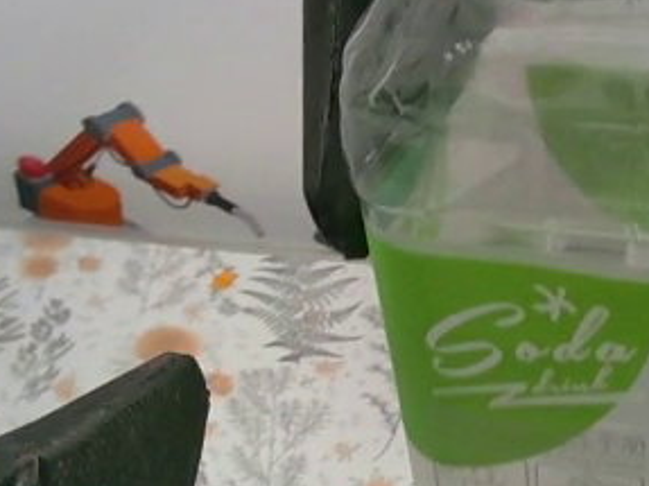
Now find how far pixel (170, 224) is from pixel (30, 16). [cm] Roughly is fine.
It comes to 22 cm.

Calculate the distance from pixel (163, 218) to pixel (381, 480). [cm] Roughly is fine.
They're about 38 cm apart.

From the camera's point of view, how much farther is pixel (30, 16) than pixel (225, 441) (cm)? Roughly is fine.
Looks like 13 cm.

